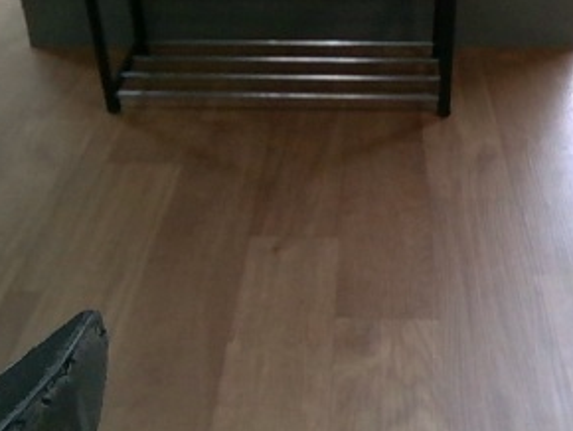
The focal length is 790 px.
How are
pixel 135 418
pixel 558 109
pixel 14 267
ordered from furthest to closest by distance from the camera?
pixel 558 109, pixel 14 267, pixel 135 418

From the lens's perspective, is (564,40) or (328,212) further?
(564,40)

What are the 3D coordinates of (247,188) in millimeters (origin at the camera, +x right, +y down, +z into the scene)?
(-48, -36, 1039)

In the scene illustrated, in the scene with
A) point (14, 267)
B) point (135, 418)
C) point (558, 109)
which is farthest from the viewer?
point (558, 109)

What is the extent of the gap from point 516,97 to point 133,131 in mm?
587

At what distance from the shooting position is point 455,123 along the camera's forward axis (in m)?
1.149

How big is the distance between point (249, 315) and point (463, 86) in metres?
0.598

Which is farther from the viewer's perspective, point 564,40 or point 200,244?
point 564,40

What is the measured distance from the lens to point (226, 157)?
3.610ft

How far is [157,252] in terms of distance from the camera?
37.03 inches

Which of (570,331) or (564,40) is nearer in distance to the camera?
(570,331)

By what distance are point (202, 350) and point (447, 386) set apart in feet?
0.803

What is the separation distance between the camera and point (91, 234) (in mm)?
972

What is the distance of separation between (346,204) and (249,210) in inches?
4.79

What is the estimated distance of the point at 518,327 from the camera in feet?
2.639

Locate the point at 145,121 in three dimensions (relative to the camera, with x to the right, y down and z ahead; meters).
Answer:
(-0.207, -0.141, 1.191)

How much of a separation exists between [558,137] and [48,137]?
735 millimetres

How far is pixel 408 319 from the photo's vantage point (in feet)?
2.702

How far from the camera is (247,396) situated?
0.759 meters

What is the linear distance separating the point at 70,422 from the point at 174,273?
822 millimetres

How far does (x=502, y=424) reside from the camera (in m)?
0.711

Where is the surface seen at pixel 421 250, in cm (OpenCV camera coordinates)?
(15.9, 4.0, 91.6)

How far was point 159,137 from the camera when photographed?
45.37 inches
